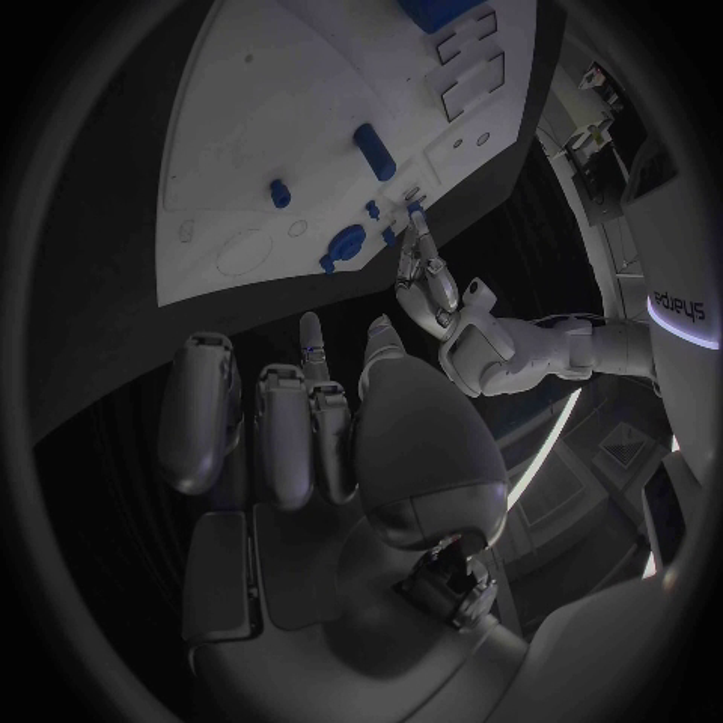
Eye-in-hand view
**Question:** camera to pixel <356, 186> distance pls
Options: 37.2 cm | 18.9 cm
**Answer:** 18.9 cm

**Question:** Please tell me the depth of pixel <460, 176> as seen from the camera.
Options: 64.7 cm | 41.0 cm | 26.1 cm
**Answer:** 26.1 cm

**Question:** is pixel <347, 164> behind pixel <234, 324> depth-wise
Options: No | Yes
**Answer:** No

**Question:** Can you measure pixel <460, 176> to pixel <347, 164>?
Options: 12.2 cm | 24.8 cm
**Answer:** 24.8 cm

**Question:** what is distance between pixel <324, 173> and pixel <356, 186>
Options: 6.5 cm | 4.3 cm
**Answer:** 6.5 cm

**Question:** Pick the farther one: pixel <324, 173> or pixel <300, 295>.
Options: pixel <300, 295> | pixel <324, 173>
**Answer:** pixel <300, 295>

